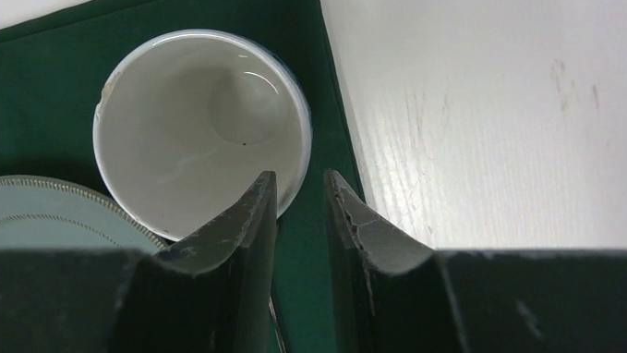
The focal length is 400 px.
The green cloth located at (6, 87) right of the gripper? True or false? False
How far forward along the approach axis does the green cloth sit relative to the gripper's fingertips? Measure in mm. Just the number. 100
